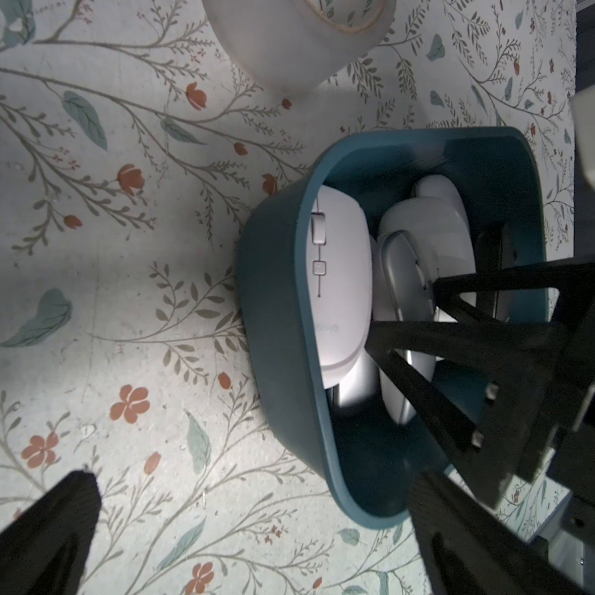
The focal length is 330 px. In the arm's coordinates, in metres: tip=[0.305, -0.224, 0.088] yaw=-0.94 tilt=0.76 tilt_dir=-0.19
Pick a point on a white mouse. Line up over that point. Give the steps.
White mouse: at (337, 234)
Where the gripper would land: (160, 414)
Offset right in the picture ≈ 0.071 m
Offset up in the picture ≈ 0.079 m
Picture right, in the arm's axes = (cos(yaw), sin(yaw)) = (cos(-0.94), sin(-0.94)) = (0.590, -0.808)
Picture up, in the arm's axes = (-sin(yaw), cos(yaw)) = (0.808, 0.590)
Move = offset right × picture right + offset up × picture up = 0.071 × (0.590, -0.808) + 0.079 × (0.808, 0.590) = (0.106, -0.011) m
Goal = tip + move = (0.305, -0.224) + (0.106, -0.011) = (0.411, -0.235) m
Length of the move = √(0.106² + (-0.011)²) = 0.107 m
Lined up before the move (within 0.02 m)? 0.107 ≥ 0.02, so no
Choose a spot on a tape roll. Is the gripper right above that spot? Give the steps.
Tape roll: at (288, 42)
Where the gripper would land: (160, 414)
Offset right in the picture ≈ 0.048 m
Offset up in the picture ≈ 0.162 m
Picture right, in the arm's axes = (cos(yaw), sin(yaw)) = (cos(-0.94), sin(-0.94)) = (0.590, -0.808)
Picture up, in the arm's axes = (-sin(yaw), cos(yaw)) = (0.808, 0.590)
Move = offset right × picture right + offset up × picture up = 0.048 × (0.590, -0.808) + 0.162 × (0.808, 0.590) = (0.159, 0.057) m
Goal = tip + move = (0.305, -0.224) + (0.159, 0.057) = (0.464, -0.167) m
Length of the move = √(0.159² + 0.057²) = 0.169 m
Lined up (within 0.02 m)? 0.169 ≥ 0.02, so no
